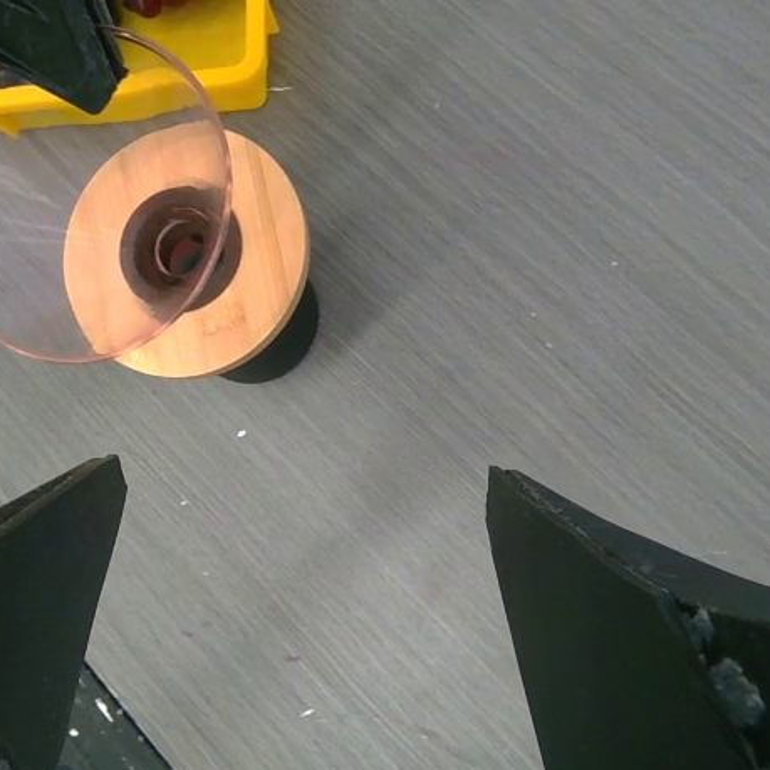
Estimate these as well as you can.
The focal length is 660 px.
> Could you tell me how far to the left or right the yellow fruit tray seen at column 218, row 37 is from the fingers (centimeters)?
left by 6.6
> What's the approach distance from the fingertips to the yellow fruit tray seen at column 218, row 37 (centimeters)?
41.3
